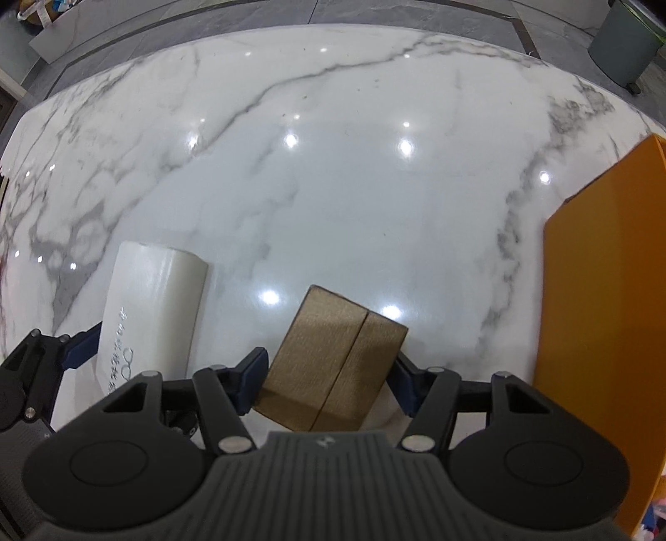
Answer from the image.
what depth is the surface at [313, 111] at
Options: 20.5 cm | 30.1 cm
20.5 cm
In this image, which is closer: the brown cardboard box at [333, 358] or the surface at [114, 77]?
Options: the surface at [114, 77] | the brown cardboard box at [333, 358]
the brown cardboard box at [333, 358]
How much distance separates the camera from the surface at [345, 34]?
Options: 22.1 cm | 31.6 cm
22.1 cm
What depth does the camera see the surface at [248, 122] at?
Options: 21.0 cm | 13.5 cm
21.0 cm
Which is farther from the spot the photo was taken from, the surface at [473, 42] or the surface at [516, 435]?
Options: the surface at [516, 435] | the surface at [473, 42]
the surface at [473, 42]
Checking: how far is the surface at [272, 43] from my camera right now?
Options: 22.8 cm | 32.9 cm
22.8 cm
